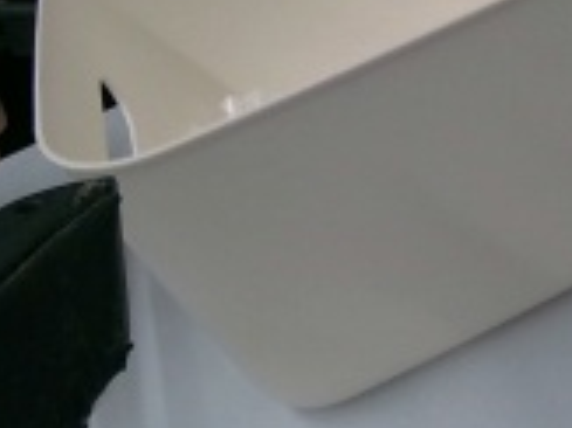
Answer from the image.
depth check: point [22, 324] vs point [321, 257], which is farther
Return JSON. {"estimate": "point [321, 257]"}
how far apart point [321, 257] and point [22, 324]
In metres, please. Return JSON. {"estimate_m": 0.164}
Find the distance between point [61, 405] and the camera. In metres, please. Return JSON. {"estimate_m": 0.082}
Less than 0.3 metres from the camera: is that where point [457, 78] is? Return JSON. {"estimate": true}
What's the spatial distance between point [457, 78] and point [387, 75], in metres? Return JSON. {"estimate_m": 0.021}
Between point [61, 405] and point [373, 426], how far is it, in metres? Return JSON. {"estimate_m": 0.222}
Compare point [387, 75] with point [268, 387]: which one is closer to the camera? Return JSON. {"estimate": "point [387, 75]"}
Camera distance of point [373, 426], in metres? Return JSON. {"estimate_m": 0.289}
